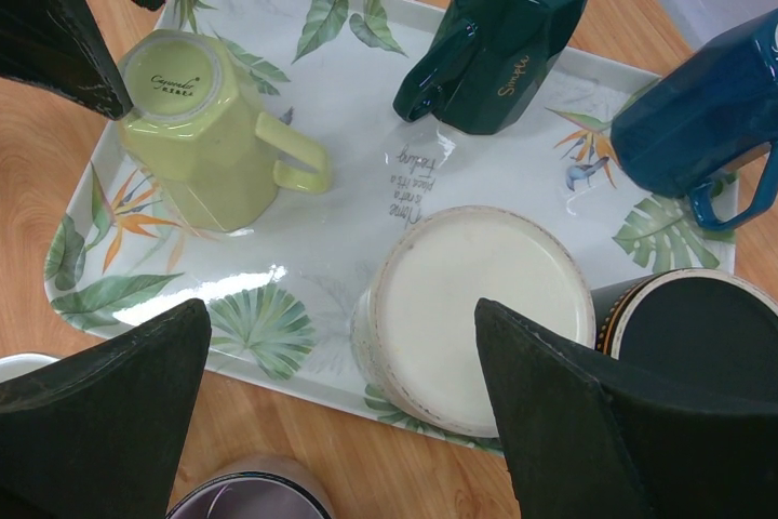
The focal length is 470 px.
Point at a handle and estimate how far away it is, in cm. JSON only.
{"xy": [419, 92], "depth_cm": 30.0}
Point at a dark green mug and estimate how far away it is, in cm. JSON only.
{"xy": [473, 81], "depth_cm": 29.8}
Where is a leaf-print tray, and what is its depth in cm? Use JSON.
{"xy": [279, 275], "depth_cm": 31.1}
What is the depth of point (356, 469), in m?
0.289
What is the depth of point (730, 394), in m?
0.202
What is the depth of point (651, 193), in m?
0.350
